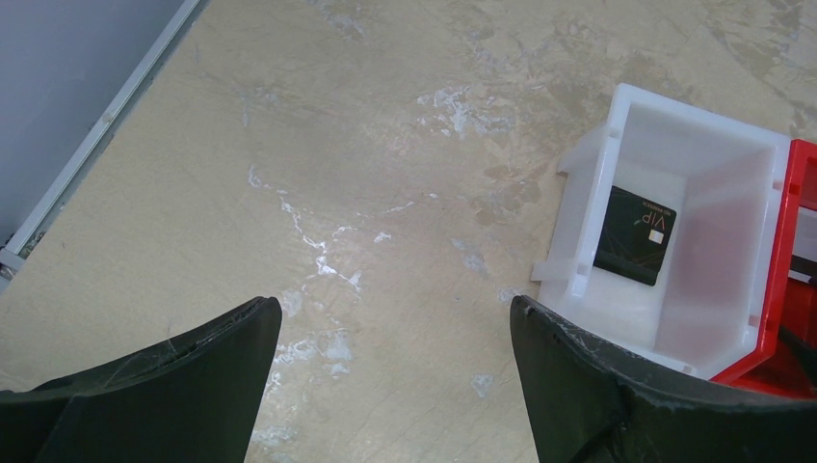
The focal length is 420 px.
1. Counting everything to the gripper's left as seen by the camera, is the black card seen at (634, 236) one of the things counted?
no
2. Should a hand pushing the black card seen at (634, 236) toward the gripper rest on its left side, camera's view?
no
